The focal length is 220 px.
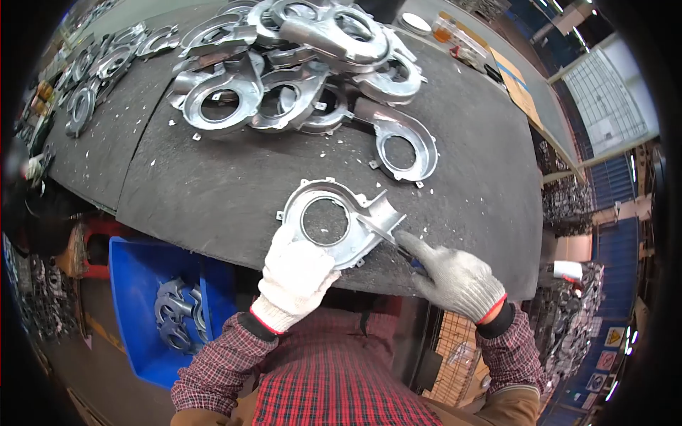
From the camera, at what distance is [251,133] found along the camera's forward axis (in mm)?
384

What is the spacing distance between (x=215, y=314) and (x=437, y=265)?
57.4cm

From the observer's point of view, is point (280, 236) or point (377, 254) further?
point (377, 254)

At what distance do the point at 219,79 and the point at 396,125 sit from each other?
15.36 inches

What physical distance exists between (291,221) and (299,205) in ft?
0.102

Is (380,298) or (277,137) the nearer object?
(277,137)

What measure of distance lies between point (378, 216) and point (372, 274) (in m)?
0.107

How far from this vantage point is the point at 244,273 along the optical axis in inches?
22.67

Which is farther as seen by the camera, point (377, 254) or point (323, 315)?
point (323, 315)

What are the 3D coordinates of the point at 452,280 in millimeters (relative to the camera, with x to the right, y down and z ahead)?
(154, 88, 251)

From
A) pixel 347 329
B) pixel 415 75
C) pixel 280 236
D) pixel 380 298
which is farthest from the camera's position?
pixel 380 298

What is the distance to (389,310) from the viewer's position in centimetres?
55.5

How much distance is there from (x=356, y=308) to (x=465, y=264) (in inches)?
13.54

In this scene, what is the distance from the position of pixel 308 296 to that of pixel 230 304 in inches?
16.02

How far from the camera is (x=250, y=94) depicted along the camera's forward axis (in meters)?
0.359

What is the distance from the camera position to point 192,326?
662mm

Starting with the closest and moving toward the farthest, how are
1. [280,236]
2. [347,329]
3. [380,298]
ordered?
[280,236]
[347,329]
[380,298]

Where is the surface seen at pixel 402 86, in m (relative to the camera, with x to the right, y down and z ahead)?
(0.130, -0.246, 0.359)

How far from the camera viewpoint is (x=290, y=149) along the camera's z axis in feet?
1.293

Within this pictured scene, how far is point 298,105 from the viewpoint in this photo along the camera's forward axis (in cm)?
36.5

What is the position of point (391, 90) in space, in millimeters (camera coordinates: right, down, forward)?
(103, -227, 349)

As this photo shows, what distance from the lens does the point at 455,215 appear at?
446mm

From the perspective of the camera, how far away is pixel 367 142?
428 mm
